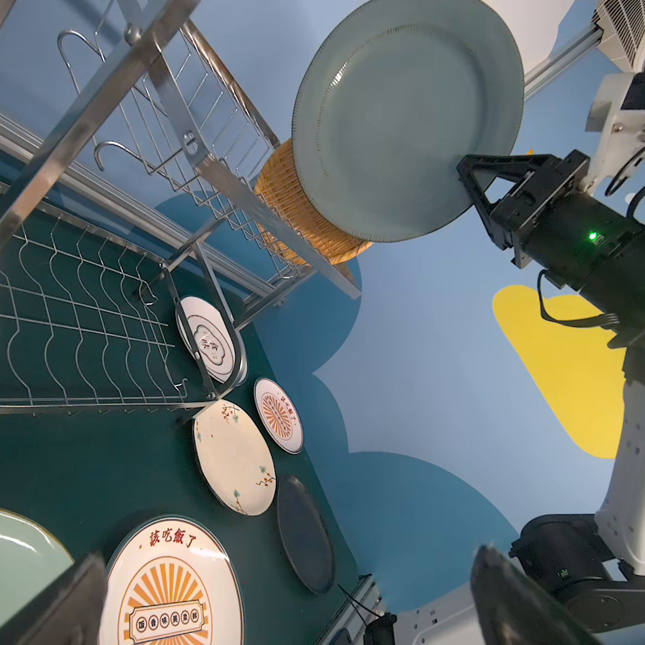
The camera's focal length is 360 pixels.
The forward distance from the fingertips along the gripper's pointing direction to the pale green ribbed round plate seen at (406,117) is 35 cm.
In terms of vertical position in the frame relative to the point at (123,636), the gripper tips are further up.
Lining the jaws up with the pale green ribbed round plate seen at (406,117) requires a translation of 11 cm to the right and 12 cm up.
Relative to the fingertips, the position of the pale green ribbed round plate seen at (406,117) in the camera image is higher.
